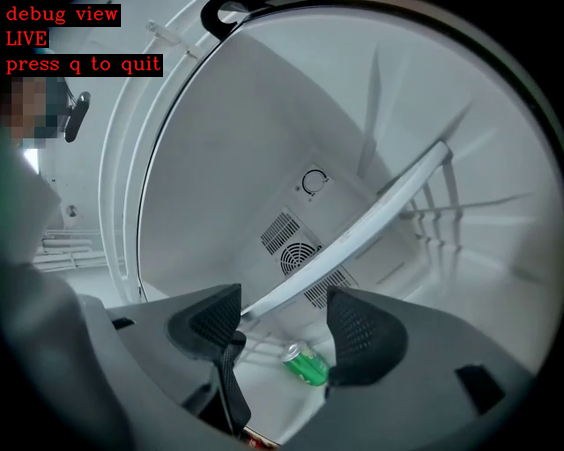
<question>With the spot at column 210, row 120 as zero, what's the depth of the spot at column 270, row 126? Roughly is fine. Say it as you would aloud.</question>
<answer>Forty-two millimetres.</answer>
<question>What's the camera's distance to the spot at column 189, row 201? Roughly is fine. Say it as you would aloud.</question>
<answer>One hundred forty-one millimetres.</answer>
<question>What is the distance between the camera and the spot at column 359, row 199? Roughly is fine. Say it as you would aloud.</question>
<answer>One hundred ninety-three millimetres.</answer>
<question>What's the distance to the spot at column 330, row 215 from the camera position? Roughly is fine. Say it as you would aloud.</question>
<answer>Two hundred sixteen millimetres.</answer>
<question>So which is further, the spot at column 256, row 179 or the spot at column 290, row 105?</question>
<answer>The spot at column 256, row 179.</answer>
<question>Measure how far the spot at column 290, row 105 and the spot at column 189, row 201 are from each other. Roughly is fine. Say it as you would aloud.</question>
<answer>One hundred sixty millimetres.</answer>
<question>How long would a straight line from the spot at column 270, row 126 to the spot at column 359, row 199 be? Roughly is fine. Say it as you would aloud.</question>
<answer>One hundred sixty-six millimetres.</answer>
